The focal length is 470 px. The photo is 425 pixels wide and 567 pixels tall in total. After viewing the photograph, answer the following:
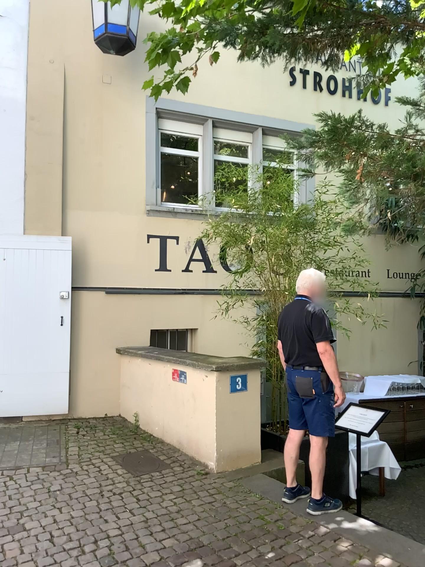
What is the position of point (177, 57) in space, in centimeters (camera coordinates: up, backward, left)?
(209, -439, 34)

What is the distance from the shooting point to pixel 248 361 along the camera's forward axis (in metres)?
4.50

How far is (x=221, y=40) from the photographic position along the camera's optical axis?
3990 millimetres

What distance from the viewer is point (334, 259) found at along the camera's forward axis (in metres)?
4.92

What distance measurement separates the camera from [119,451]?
4.58 meters

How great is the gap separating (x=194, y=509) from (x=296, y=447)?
88cm

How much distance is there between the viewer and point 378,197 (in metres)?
2.46

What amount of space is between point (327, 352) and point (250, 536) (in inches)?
51.4

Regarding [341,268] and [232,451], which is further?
[341,268]

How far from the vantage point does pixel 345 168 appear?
2.39 m

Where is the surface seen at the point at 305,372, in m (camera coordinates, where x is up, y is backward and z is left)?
(-0.65, -3.42, -0.67)

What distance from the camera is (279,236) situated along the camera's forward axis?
4.84m

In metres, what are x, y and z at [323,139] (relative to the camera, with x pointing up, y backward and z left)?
(0.69, -2.31, -0.54)

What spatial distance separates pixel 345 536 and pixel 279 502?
0.65m

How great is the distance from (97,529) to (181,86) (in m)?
3.77

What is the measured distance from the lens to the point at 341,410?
3486 mm

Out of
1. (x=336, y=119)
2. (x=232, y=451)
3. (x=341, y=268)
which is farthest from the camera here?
(x=341, y=268)

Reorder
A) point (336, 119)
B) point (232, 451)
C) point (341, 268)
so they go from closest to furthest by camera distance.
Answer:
point (336, 119)
point (232, 451)
point (341, 268)

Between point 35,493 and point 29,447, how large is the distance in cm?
108

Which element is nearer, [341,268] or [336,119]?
[336,119]

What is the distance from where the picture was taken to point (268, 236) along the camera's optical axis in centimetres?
492

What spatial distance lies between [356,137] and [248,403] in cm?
281
